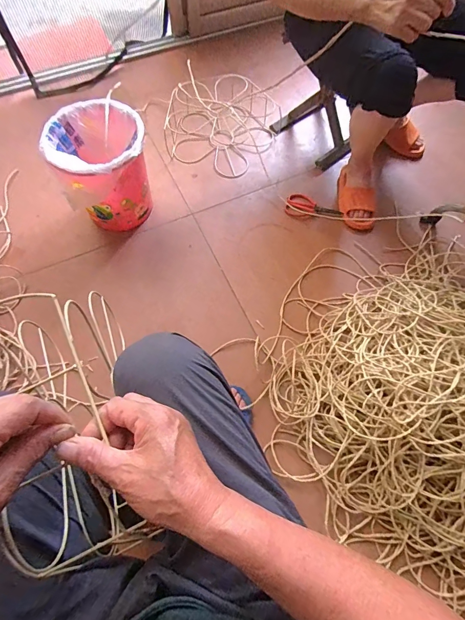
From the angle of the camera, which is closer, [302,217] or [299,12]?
[299,12]

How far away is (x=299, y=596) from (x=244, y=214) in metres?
0.98

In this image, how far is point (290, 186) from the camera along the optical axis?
1.12 meters

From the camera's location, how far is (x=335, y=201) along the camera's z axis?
43.20 inches

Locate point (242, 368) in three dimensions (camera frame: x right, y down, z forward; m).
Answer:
(0.025, 0.147, 0.890)

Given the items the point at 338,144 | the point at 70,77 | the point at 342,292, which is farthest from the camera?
the point at 70,77

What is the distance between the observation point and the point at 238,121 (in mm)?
1146

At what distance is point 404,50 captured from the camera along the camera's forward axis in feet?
2.16

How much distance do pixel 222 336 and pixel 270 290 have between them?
7.40 inches

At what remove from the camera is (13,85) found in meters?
1.27

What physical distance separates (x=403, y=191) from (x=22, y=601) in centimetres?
131.0

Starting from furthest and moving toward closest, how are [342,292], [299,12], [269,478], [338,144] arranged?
[338,144], [342,292], [299,12], [269,478]

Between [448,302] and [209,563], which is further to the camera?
[448,302]

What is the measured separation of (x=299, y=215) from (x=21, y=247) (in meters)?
0.81

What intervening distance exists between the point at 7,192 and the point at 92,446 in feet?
3.44

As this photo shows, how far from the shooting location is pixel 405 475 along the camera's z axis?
2.413 feet

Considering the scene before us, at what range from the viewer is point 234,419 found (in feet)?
1.38

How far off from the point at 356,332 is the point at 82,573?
0.71 metres

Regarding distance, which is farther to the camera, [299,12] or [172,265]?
[172,265]

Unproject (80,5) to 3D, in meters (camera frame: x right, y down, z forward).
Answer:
(-0.707, -1.409, 1.630)

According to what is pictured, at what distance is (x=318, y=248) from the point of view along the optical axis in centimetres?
102.2

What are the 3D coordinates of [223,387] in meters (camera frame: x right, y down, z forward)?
(-0.012, 0.096, 0.437)

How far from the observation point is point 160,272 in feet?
3.30
